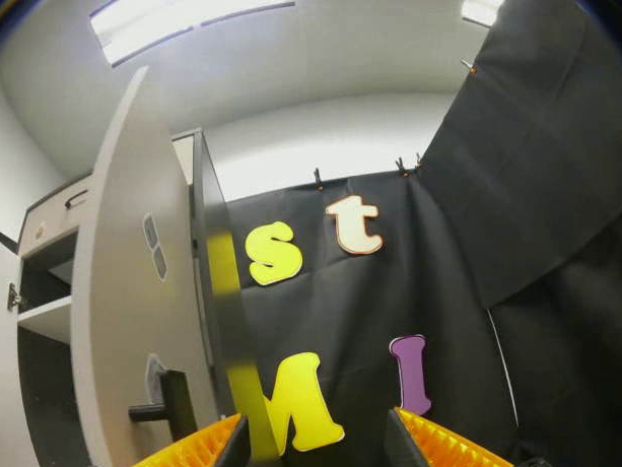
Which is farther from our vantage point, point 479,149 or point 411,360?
point 479,149

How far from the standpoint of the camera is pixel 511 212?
1.074 m

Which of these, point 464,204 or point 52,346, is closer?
point 52,346

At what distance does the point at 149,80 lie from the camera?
0.308 meters

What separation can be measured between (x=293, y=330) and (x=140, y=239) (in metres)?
0.716

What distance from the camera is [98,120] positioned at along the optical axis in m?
2.085

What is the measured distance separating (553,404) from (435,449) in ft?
4.084

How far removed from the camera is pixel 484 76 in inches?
44.01

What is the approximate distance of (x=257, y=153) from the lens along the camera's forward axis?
2.277m

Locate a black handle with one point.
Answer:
(173, 408)

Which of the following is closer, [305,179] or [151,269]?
[151,269]

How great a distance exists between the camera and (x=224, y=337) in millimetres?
359

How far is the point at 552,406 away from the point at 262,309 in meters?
1.154

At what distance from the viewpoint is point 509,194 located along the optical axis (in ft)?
3.550

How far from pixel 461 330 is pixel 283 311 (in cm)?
67.0

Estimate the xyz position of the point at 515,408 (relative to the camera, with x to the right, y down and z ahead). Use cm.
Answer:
(83.8, 73.9, 90.1)

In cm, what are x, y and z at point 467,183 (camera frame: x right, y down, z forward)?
(69.7, -28.5, 132.1)

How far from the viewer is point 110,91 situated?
188.9 cm
